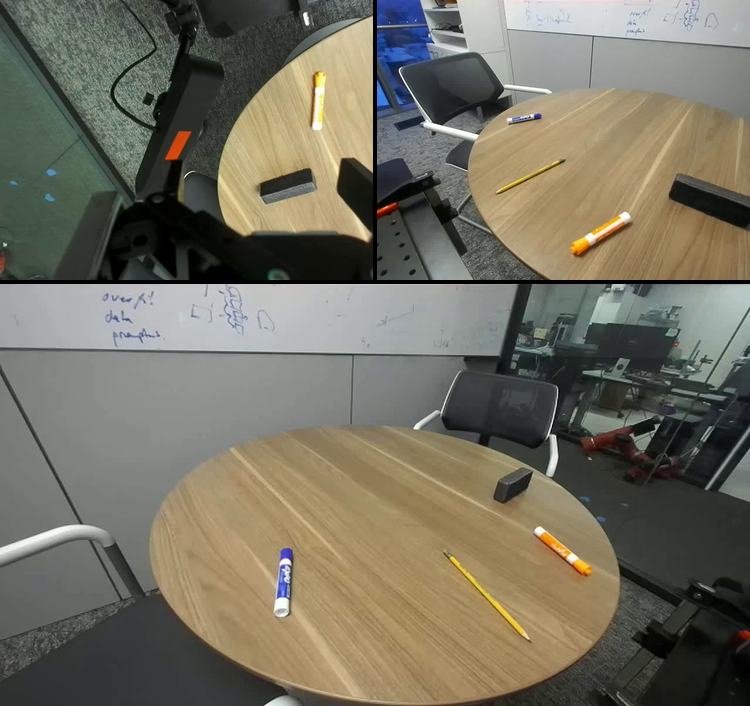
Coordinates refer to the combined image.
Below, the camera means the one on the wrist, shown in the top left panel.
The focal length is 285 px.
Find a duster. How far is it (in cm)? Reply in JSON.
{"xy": [288, 186], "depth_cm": 66.7}
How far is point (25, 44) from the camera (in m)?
1.46
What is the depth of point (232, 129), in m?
0.66
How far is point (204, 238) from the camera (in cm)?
8.6
